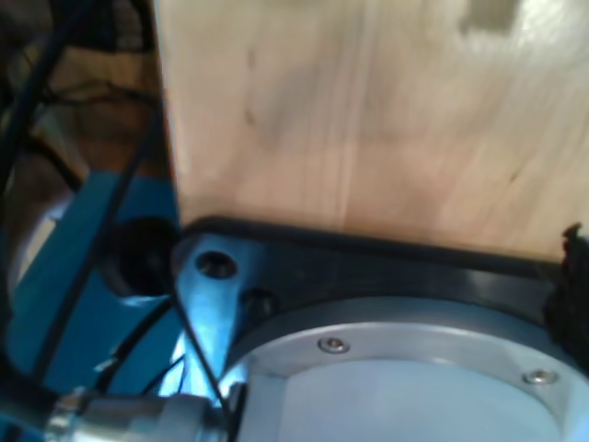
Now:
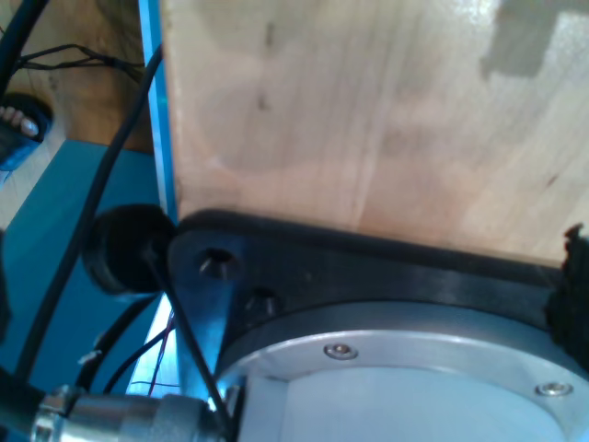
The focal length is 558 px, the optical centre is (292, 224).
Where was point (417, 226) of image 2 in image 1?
[397, 224]
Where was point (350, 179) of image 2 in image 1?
[332, 183]
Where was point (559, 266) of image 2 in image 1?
[532, 258]
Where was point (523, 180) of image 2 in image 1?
[487, 177]
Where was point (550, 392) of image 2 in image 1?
[537, 380]
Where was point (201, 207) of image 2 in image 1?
[200, 215]
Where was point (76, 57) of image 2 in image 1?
[100, 92]
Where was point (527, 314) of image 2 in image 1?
[506, 305]
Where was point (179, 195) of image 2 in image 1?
[181, 205]
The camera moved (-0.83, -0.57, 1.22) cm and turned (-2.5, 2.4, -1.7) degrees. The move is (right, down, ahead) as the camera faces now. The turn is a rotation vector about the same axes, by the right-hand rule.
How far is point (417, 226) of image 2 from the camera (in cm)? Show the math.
Match in image 1: (397, 224)
Lens distortion: small
With the camera's turn undone = (397, 224) rotated by (2.5, -2.4, 1.7) degrees = (373, 202)
Shift in x = 373 − 417 = -44 px
Pixels from centre = 373 − 292 = 81 px
Depth = (focal length × move right − pixels from centre × move ahead) / shift = (558 × (-0.83) − 81 × 1.22) / (-44) = (-463.14 − 98.82) / (-44) = -561.96 / (-44) = 12.8 cm
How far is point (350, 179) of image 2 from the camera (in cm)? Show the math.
Match in image 1: (332, 183)
Lens distortion: small
With the camera's turn undone = (332, 183) rotated by (2.5, -2.4, 1.7) degrees = (310, 159)
Shift in x = 310 − 350 = -40 px
Pixels from centre = 310 − 292 = 18 px
Depth = (focal length × move right − pixels from centre × move ahead) / shift = (558 × (-0.83) − 18 × 1.22) / (-40) = (-463.14 − 21.96) / (-40) = -485.1 / (-40) = 12.1 cm
